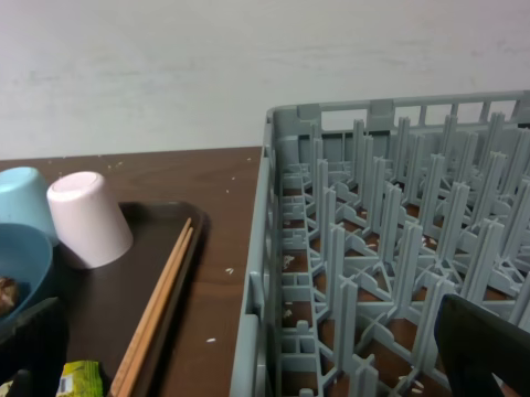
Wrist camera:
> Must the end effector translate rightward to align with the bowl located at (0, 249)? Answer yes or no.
no
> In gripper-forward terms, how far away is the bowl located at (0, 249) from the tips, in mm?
roughly 238 millimetres
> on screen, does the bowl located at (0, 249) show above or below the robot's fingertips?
above
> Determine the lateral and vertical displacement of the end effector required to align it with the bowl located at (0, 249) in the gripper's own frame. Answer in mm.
left by 264 millimetres, then down by 131 millimetres
